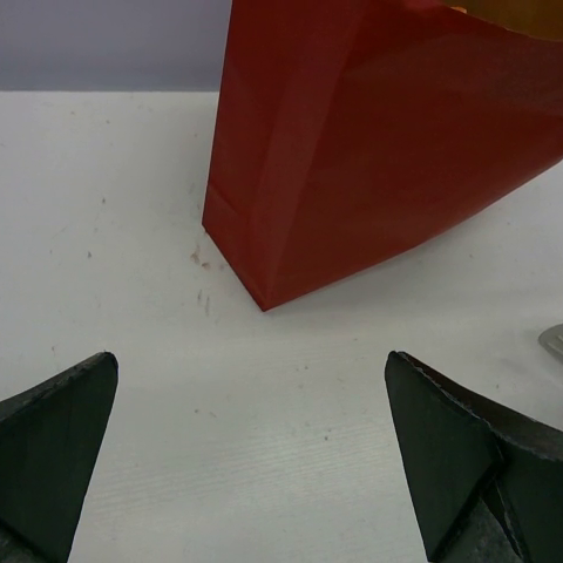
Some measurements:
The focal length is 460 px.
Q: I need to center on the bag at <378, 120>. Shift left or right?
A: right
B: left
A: A
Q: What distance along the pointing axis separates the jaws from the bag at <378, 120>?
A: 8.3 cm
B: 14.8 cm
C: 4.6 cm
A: B
